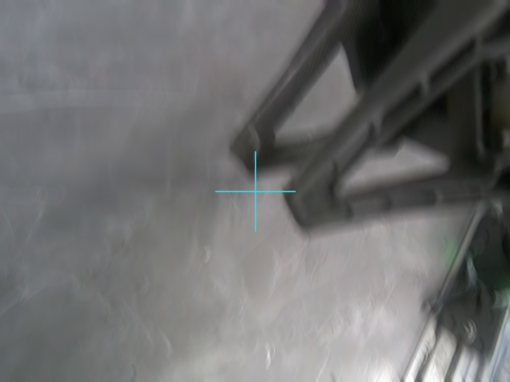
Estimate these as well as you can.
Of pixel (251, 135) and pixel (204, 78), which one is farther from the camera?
pixel (204, 78)
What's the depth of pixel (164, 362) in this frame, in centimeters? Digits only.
31.8
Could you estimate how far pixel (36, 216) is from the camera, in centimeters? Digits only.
37.7
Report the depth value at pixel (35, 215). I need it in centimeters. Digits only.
37.7
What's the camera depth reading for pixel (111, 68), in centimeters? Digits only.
48.5
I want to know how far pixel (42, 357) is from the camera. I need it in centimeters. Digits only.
31.4
